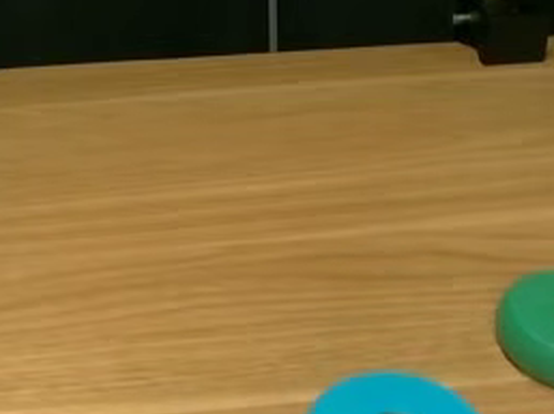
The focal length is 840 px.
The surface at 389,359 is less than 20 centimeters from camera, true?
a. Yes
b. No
b.

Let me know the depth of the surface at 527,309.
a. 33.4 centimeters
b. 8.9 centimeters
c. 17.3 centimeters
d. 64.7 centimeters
a.

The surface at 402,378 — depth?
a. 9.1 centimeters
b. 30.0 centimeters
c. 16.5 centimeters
b.

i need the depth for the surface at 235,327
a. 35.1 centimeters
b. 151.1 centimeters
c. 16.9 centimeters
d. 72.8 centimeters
a.

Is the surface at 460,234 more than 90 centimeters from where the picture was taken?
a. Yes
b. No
b.

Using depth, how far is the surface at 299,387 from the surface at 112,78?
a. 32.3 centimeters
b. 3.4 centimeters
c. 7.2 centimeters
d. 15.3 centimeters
a.

